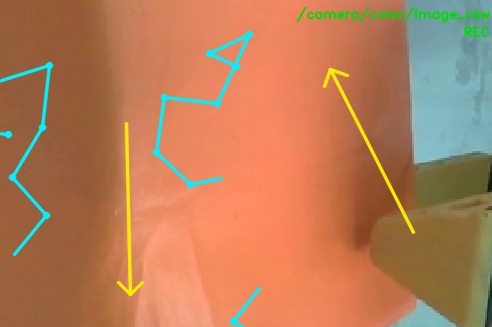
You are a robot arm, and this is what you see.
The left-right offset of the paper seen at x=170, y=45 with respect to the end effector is 1.4 centimeters to the left.
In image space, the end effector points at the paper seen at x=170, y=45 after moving up.
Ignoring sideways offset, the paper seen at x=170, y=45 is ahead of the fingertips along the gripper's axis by 6.2 centimeters.
